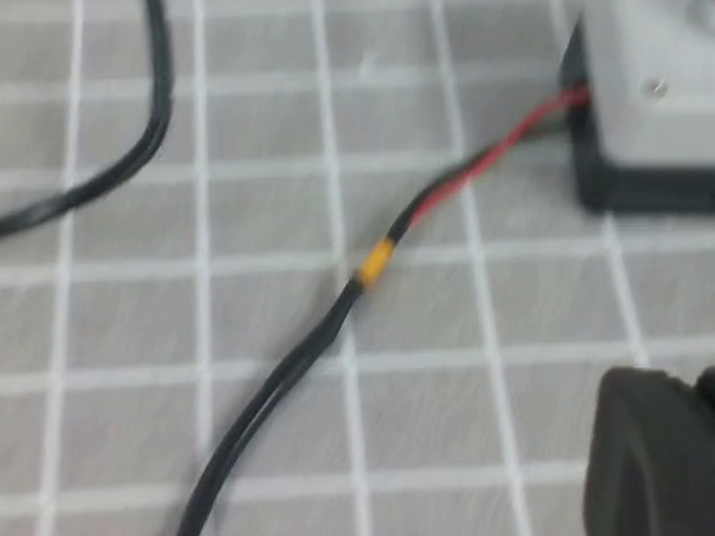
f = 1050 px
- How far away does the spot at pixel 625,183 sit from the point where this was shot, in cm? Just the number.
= 36.2
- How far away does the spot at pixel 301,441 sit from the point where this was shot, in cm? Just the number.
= 33.7
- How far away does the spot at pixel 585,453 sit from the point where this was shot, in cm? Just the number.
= 34.0
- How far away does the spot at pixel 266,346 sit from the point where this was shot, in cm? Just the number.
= 35.3
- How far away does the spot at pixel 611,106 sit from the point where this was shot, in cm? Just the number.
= 34.7
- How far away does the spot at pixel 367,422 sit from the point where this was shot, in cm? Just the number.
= 34.1
